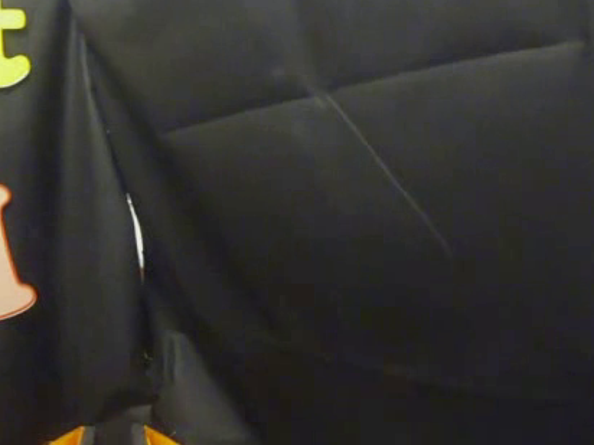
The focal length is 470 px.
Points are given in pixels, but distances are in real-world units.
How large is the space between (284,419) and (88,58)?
3.032ft

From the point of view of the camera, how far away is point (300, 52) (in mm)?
542

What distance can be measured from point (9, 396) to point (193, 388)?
15.14 inches

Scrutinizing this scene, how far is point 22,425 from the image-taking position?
74.8 centimetres

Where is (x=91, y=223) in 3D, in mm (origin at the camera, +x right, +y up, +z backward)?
(-416, -2, -875)

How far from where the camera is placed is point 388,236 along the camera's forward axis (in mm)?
512

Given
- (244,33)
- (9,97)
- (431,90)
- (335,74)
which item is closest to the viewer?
(431,90)

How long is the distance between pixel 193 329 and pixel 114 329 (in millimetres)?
178

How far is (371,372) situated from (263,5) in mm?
544

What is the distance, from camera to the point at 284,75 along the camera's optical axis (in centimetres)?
56.5

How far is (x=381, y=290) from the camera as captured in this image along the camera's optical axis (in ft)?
1.73

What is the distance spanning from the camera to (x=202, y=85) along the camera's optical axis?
66.4cm

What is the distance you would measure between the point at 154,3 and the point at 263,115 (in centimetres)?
33.1

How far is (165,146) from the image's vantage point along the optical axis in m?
0.75

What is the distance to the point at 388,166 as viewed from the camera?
0.50 m

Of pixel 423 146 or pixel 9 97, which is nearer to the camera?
pixel 423 146

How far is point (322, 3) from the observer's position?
503 millimetres

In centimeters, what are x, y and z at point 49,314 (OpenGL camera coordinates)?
(-48.9, -21.7, -81.9)

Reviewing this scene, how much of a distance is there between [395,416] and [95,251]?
0.67 metres

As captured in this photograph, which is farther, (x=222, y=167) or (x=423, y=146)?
(x=222, y=167)

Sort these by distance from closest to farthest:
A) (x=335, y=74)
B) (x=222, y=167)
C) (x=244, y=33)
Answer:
(x=335, y=74) < (x=244, y=33) < (x=222, y=167)

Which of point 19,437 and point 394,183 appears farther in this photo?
point 19,437

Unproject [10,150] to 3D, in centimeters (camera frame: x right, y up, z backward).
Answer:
(-55.5, 17.3, -77.9)
